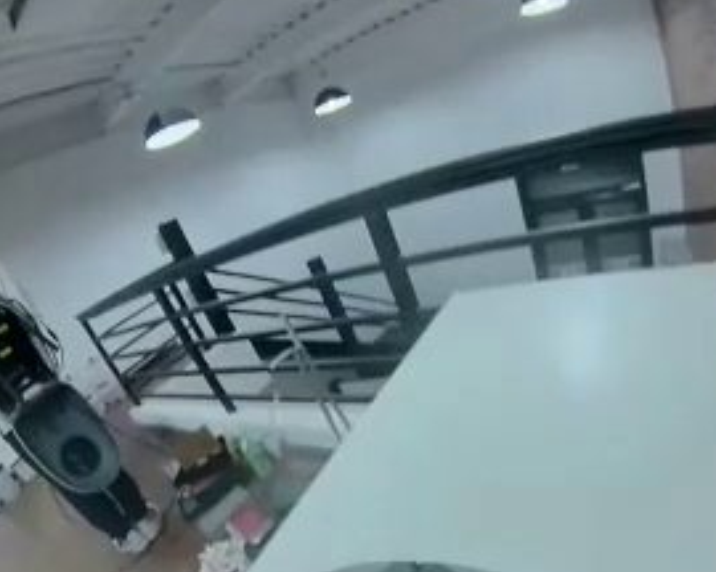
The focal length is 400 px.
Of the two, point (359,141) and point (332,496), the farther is point (359,141).
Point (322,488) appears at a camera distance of 392 millimeters.
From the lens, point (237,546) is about 1160 millimeters away.
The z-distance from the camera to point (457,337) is 604 millimeters.
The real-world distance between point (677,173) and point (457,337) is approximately 6256 millimeters.
